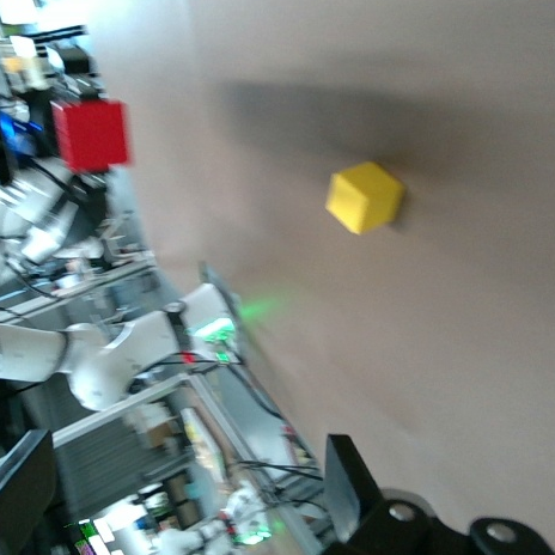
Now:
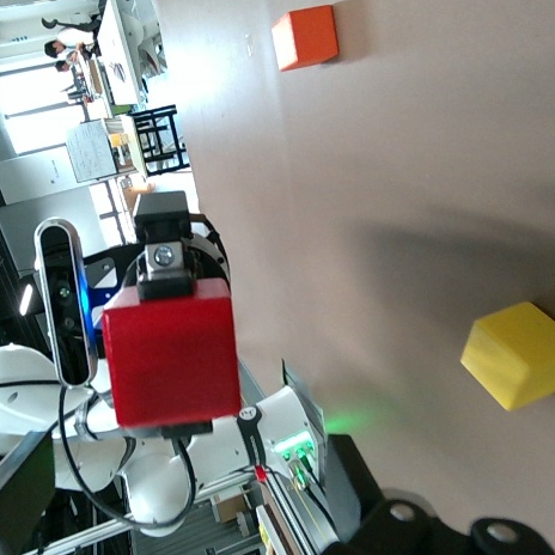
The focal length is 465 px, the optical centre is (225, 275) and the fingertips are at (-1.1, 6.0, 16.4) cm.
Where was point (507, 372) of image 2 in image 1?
[356, 206]
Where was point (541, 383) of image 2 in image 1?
[377, 211]
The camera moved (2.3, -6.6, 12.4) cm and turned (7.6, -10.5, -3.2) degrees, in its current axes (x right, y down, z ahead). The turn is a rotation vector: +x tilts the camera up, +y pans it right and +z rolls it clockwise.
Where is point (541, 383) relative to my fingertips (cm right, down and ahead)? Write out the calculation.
Same point in image 1: (377, 211)
Lens distortion: small
Without the rotation = (377, 211) rotated by (-7.6, 10.5, 3.2) degrees = (479, 282)
Disparity in y = 282 − 383 = -101 px
Pixels from centre = 282 − 275 = 7 px
Depth = (focal length × move down − pixels from centre × move ahead) ÷ disparity = (465 × (-6.6) − 7 × 12.4) ÷ (-101) = (-3069 − 86.8) ÷ (-101) = -3155.8 ÷ (-101) = 31.2 cm
Right of the camera ≈ 21.5 cm
Down from the camera ≈ 7.3 cm
Offset = (right, down, depth) − fingertips = (21.5, 7.3, 31.2) − (-1.1, 6.0, 16.4) = (22.6, 1.3, 14.8) cm
If I closed now, would that point be between the fingertips? no
